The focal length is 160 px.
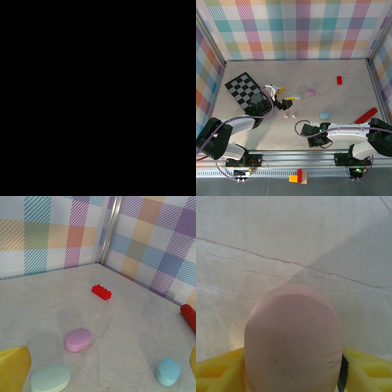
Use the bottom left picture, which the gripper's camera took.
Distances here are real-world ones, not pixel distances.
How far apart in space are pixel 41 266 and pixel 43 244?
0.267ft

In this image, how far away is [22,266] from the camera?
55.2 centimetres

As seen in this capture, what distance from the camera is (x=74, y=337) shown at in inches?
12.83

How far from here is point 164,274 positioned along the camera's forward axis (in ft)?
2.326

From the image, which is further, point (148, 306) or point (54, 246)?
point (54, 246)

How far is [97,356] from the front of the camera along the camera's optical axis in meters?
0.331

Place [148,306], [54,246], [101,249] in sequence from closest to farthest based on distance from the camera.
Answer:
1. [148,306]
2. [54,246]
3. [101,249]

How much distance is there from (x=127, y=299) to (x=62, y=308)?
23.9 centimetres

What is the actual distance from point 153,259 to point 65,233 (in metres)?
0.401

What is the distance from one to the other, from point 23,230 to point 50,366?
1.365ft

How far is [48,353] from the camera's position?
1.020 feet

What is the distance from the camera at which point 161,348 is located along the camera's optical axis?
390 mm

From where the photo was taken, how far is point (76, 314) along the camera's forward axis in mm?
433

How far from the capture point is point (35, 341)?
1.079 feet

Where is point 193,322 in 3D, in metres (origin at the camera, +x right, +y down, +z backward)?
(0.305, 0.089, -0.488)

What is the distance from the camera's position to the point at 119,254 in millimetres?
825

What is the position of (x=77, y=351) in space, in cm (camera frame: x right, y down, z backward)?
(-4.2, 11.8, -32.9)

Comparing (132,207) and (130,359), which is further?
(132,207)

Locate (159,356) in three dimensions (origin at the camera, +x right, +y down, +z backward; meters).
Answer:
(0.143, 0.147, -0.365)

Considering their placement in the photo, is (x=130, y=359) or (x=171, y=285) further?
(x=171, y=285)

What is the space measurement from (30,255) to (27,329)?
0.983ft

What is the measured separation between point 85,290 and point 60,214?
0.280m

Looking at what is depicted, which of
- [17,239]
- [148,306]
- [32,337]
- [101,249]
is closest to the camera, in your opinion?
[32,337]
